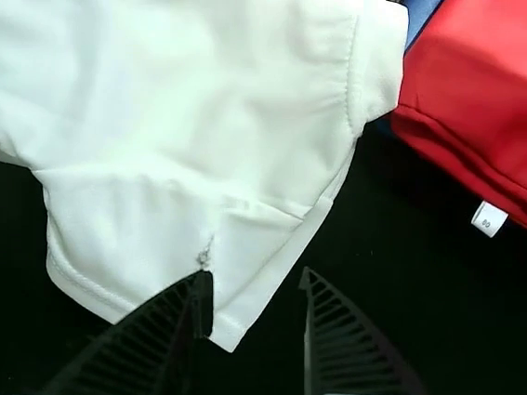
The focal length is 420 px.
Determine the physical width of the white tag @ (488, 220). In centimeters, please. 1.5 cm.
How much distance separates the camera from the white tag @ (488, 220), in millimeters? 221 mm.
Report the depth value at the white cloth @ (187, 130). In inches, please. 7.9 in.
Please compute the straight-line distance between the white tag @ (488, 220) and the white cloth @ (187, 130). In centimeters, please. 16.3 cm.
